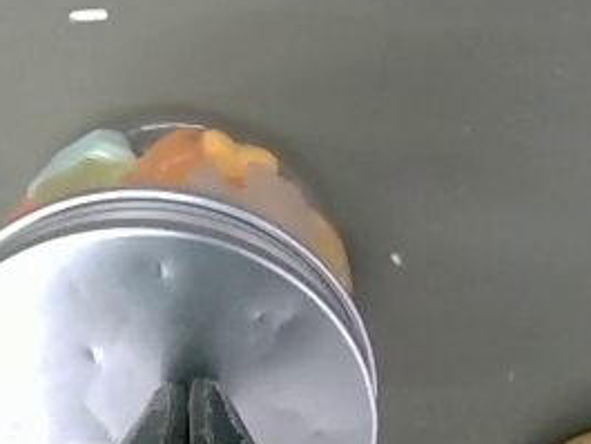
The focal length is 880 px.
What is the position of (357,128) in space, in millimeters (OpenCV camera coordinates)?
(13, -21, 198)

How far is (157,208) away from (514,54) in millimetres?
93

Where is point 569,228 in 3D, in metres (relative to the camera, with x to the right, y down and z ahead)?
(0.063, 0.002, 0.209)

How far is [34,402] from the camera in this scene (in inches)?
5.66

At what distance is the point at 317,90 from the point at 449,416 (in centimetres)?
9.3

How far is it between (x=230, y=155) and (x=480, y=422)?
0.10 m

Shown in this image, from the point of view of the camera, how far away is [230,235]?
0.14m

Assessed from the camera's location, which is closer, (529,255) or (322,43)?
(322,43)

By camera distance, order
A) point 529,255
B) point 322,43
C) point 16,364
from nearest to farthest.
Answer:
point 16,364 → point 322,43 → point 529,255

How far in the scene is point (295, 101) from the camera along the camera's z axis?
0.641 ft

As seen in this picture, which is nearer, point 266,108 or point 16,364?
point 16,364

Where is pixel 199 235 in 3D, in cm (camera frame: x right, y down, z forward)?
(-1.5, 0.2, 13.6)

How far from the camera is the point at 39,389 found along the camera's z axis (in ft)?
0.47

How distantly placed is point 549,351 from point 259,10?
11.0 centimetres

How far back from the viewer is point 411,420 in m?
0.23

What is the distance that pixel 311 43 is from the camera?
190 millimetres

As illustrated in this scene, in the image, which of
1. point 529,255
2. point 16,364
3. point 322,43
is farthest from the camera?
point 529,255

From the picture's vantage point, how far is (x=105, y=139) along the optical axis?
184 millimetres

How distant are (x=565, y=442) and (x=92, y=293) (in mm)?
147

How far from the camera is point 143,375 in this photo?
0.470 feet

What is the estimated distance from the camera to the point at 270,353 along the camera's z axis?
14.4 centimetres

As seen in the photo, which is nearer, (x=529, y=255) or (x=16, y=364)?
(x=16, y=364)

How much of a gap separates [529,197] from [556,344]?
41 millimetres
